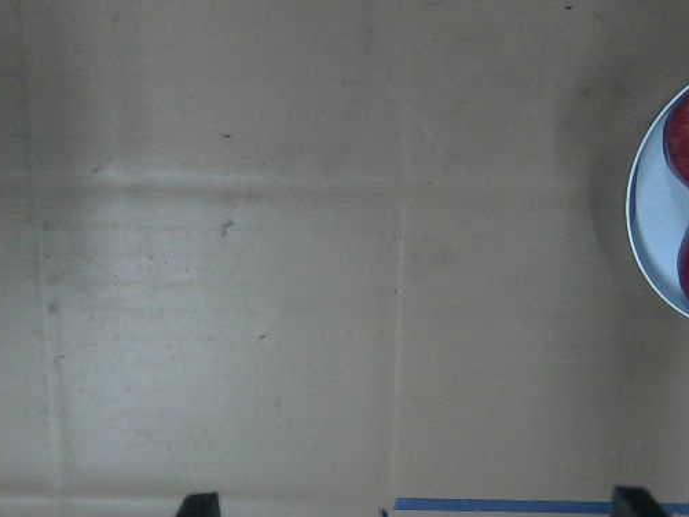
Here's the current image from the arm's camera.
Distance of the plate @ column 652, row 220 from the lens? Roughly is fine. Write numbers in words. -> forty-three centimetres
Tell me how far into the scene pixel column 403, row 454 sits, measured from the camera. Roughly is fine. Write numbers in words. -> forty-seven centimetres
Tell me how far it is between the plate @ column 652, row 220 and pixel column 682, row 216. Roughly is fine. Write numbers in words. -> two centimetres
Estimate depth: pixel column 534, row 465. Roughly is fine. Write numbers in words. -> forty-seven centimetres
